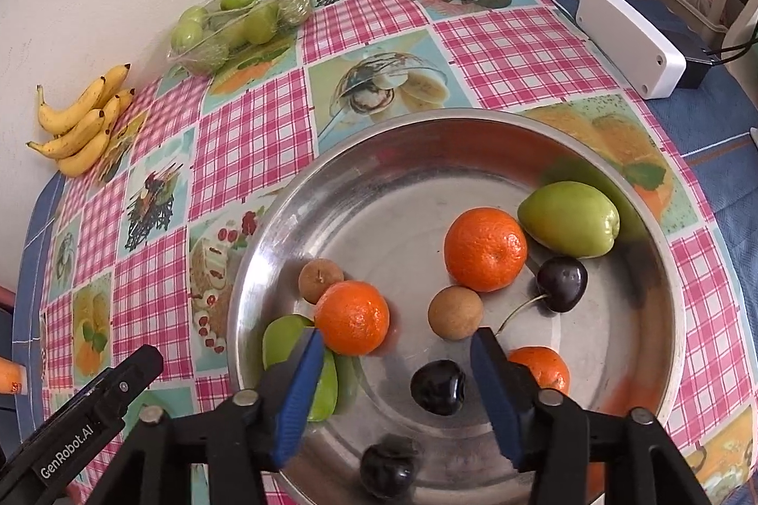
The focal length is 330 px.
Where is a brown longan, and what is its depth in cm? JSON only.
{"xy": [456, 306], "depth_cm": 14.7}
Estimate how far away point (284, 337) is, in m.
0.15
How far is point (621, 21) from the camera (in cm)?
16.4
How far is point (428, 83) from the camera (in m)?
0.22
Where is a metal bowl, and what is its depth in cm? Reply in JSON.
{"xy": [376, 205], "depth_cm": 19.4}
